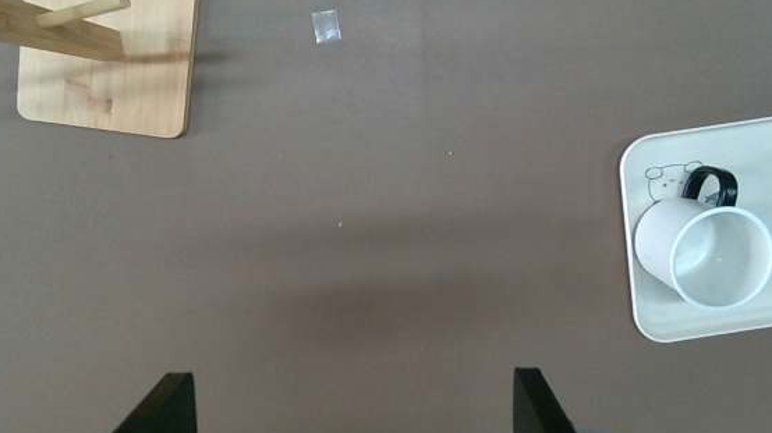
1. Moving the small pale scrap horizontally to reach the handle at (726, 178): right or left?
right
2. From what you can see, is the cup too wide to fit between fingers opened to 20 centimeters? Answer yes or no.
No.
3. Given the small pale scrap, is the cup down or up from it in the picture?
down
